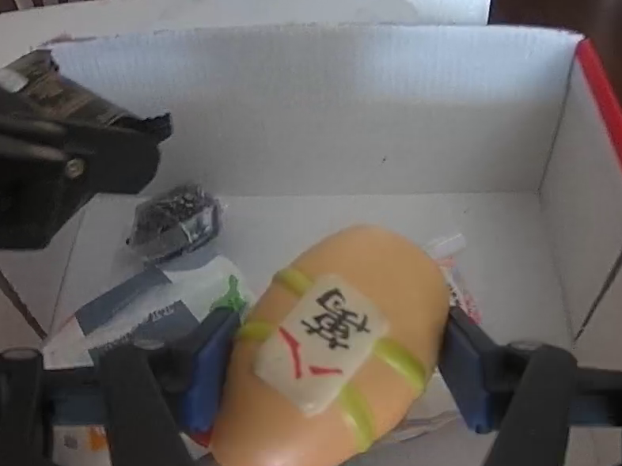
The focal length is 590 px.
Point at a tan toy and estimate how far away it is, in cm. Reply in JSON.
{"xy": [335, 353], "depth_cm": 11.2}
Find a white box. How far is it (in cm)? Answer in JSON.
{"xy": [493, 135], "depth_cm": 29.9}
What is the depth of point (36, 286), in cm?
26.4
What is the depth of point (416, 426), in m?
0.212
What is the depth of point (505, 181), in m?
0.323
